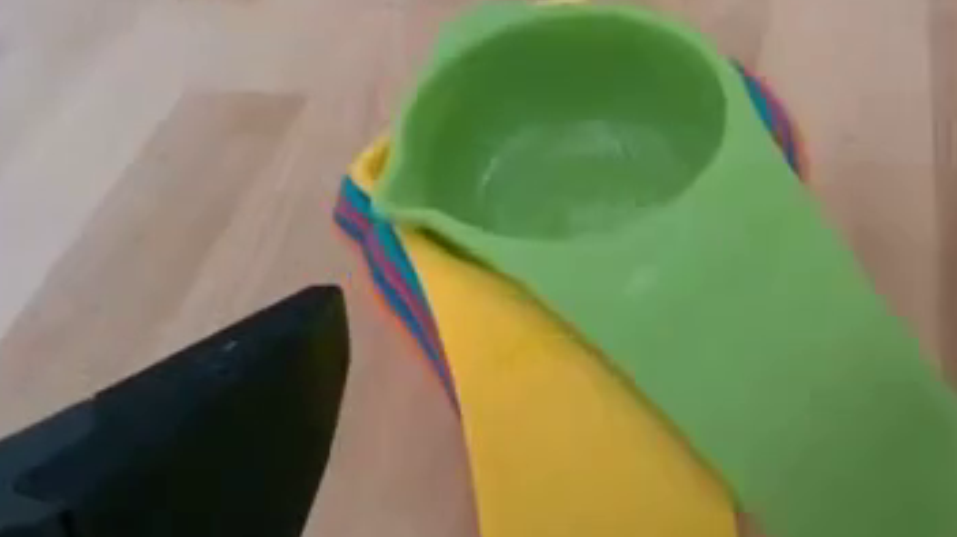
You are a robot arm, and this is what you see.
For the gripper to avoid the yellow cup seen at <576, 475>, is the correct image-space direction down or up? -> up
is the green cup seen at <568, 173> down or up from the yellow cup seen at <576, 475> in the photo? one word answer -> up
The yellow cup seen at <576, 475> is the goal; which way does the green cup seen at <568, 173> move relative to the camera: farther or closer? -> closer
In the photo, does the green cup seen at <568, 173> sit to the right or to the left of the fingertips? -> left
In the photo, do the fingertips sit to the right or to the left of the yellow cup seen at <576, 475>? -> right
